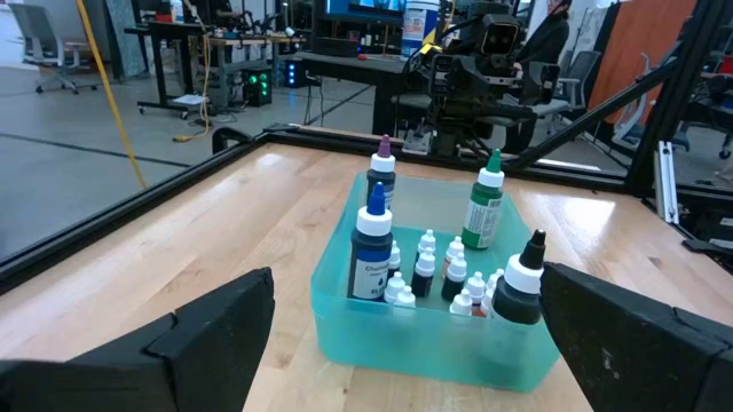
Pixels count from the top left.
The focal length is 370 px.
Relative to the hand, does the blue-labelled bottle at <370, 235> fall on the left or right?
Left.

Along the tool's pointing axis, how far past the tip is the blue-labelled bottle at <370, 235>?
169 millimetres.

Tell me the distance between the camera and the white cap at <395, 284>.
300 millimetres.

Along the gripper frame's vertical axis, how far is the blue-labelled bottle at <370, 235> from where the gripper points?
62 millimetres down.

